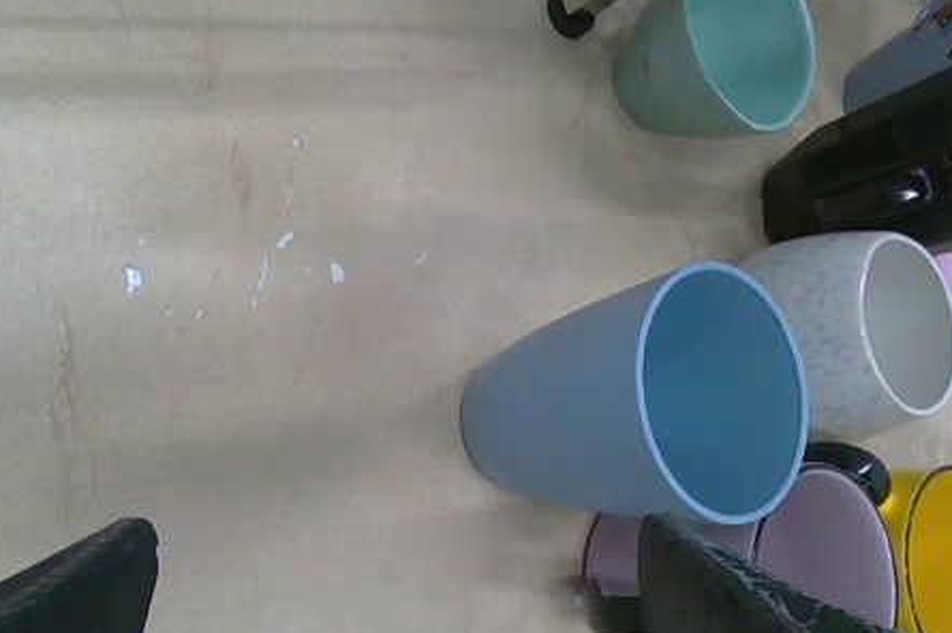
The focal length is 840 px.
Input: Would a person facing the camera need to reach to their left to get the green mug at (717, 28)?
Output: Yes.
Input: Which wording, closer to or farther from, turns 'the green mug at (717, 28) is ___ the lens than the blue cup at (617, 424)' into an incorrect statement?
Output: Closer to.
Input: Towing the green mug at (717, 28) and the blue cup at (617, 424) away from the lens together, is the blue cup at (617, 424) the trailing one?
Output: Yes.
Input: If a waterline drawn on the image rose steadily from its bottom edge, which of the blue cup at (617, 424) or the green mug at (717, 28) would it reach first?
Output: The blue cup.
